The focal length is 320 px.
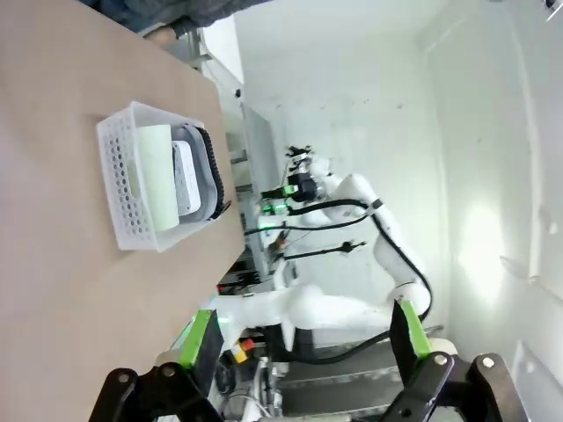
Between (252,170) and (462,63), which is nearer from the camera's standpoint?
(252,170)

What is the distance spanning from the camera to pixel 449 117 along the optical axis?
9.153 feet

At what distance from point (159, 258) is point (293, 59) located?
3398mm

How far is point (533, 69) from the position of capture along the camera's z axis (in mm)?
1402

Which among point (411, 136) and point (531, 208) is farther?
point (411, 136)

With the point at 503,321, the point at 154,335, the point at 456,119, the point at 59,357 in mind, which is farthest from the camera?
the point at 456,119

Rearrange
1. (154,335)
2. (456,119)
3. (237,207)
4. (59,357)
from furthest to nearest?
1. (456,119)
2. (237,207)
3. (154,335)
4. (59,357)

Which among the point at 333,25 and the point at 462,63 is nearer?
the point at 462,63

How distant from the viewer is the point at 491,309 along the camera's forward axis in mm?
2408

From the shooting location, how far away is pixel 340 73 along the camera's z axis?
3.29 metres

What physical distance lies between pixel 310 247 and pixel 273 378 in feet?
7.73

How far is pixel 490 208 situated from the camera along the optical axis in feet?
7.65

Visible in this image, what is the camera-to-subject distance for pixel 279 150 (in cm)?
352.7

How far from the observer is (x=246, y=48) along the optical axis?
3.33m

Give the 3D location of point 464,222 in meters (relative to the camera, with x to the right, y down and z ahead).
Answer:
(1.837, 0.068, 2.869)

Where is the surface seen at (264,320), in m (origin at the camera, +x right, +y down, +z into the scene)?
(-0.056, 0.326, 0.959)

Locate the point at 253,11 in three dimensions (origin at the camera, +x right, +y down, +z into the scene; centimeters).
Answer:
(-26.9, -193.0, 258.0)

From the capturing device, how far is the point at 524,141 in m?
1.70

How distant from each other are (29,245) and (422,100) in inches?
145.75

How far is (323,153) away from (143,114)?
3122 mm

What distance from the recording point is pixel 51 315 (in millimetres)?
275

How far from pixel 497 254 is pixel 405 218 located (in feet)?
4.11

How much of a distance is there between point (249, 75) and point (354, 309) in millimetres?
3262
